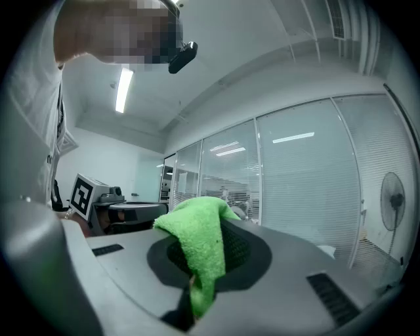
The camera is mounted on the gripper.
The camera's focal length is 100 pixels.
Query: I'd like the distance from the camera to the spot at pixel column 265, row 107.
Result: 1.18 m
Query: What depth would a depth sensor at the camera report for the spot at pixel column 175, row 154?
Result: 2.69 m
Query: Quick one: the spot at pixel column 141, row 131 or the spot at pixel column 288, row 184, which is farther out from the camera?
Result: the spot at pixel column 141, row 131
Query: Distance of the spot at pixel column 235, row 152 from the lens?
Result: 1.41 m
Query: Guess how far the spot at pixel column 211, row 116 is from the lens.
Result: 1.94 m
